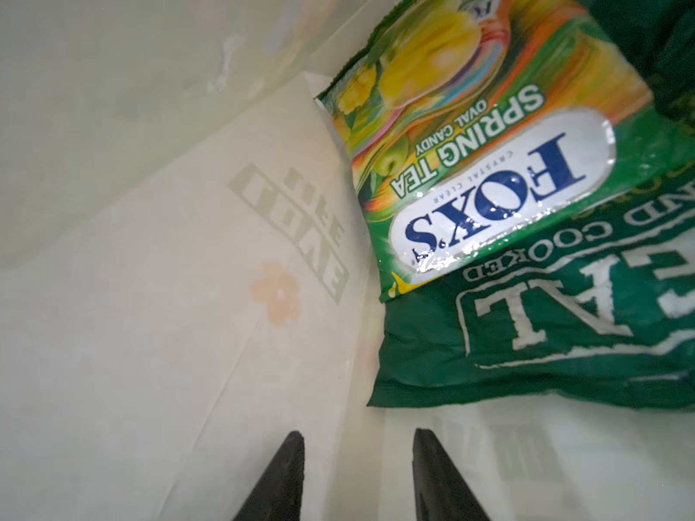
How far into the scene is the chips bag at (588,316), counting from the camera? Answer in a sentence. From the lens, the chips bag at (588,316) is about 10.2 centimetres away.
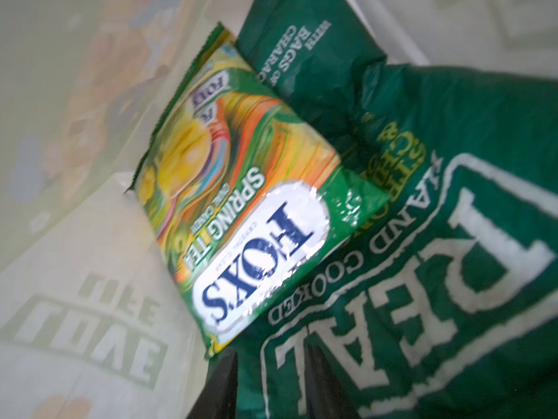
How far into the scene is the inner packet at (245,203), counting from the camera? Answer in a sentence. From the lens, the inner packet at (245,203) is about 11.3 centimetres away.
